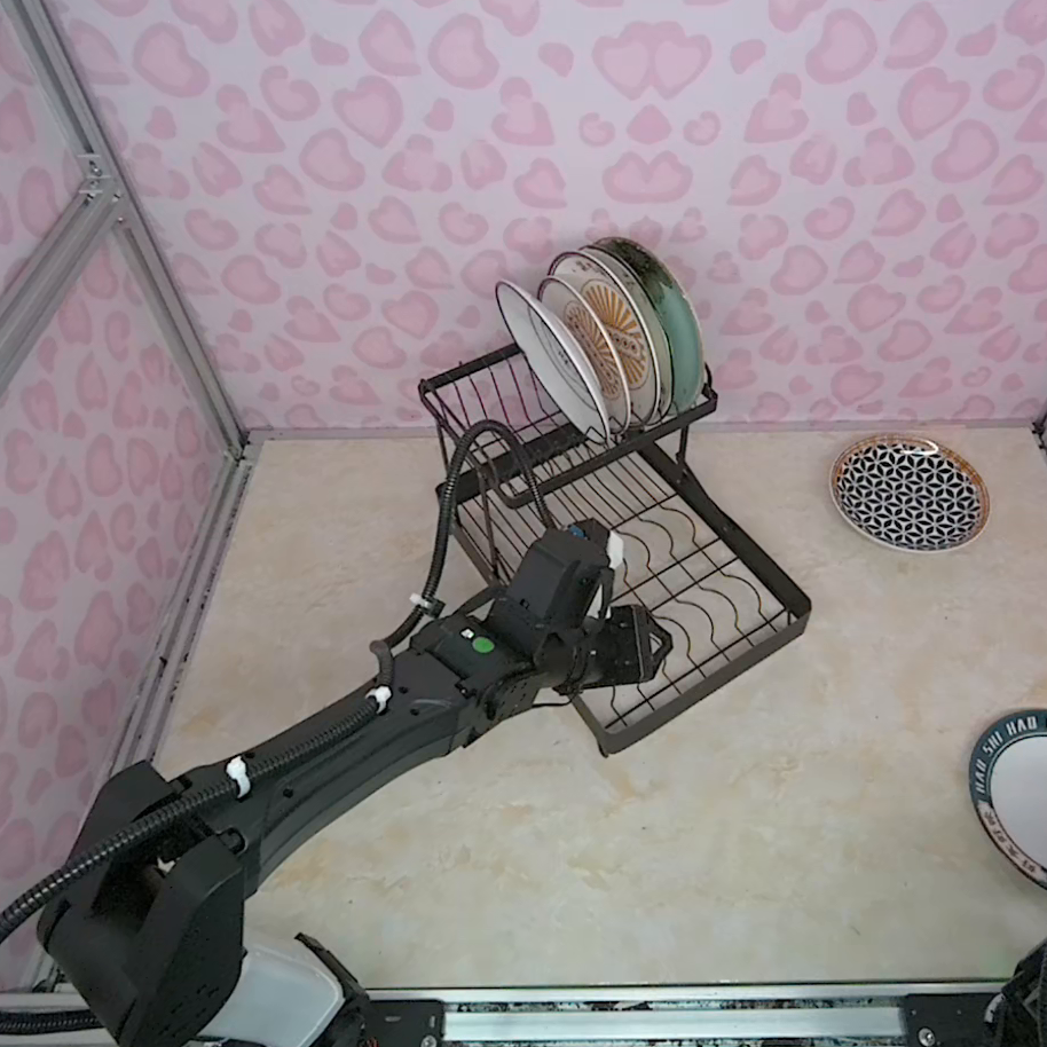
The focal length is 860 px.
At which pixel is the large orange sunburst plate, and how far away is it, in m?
(604, 299), 0.844 m
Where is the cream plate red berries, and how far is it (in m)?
(622, 254), 0.861 m
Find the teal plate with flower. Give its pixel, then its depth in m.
(678, 315), 0.859 m
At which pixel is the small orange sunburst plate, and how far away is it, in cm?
(568, 309), 83.2 cm
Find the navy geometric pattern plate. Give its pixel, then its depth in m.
(919, 496), 1.146 m
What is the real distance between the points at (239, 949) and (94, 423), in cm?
71.9
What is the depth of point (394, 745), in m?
0.523
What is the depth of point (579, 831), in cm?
87.6
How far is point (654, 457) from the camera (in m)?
1.138
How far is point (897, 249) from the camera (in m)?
1.049
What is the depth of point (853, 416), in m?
1.260
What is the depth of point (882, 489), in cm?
115.3
